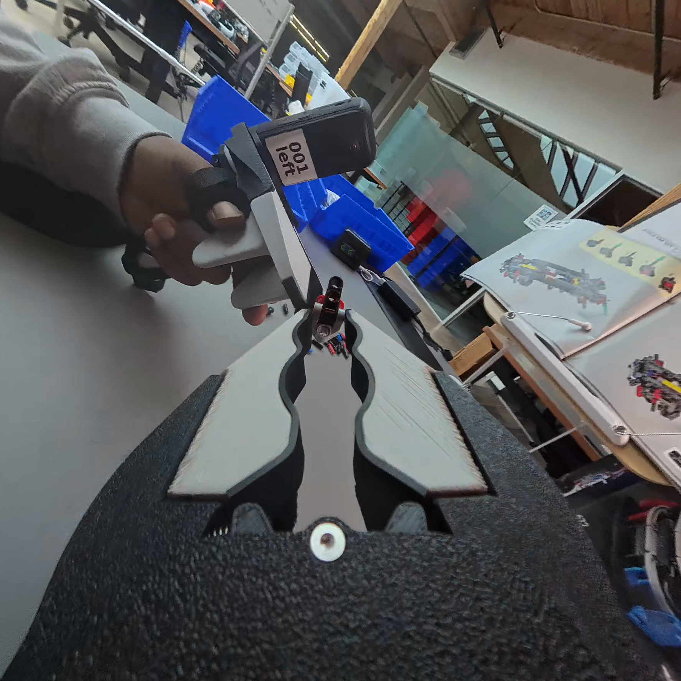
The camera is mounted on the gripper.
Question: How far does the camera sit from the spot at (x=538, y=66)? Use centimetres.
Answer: 411.9 cm.

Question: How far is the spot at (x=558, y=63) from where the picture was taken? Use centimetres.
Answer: 395.1 cm.

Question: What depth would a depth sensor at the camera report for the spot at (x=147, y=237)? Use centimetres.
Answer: 20.5 cm.

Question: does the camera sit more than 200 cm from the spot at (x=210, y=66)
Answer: Yep.

